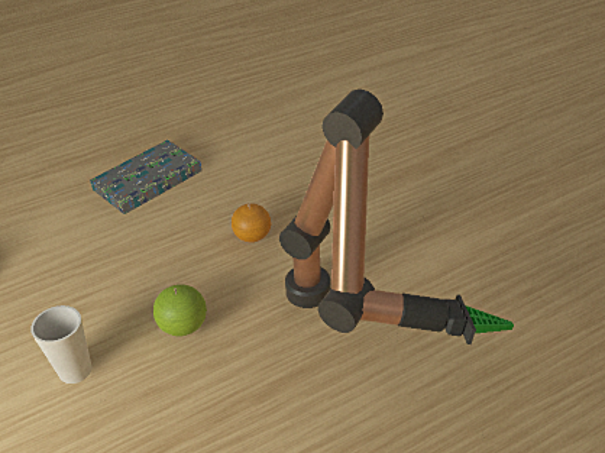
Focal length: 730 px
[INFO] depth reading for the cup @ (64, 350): 100 cm
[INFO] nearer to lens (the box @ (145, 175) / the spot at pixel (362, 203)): the spot at pixel (362, 203)
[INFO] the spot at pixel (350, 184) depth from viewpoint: 90 cm
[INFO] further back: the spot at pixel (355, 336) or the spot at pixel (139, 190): the spot at pixel (139, 190)
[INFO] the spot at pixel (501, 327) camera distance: 96 cm
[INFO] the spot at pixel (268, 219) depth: 124 cm
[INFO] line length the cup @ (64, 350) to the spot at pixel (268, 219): 40 cm
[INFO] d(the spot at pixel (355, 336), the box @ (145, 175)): 53 cm
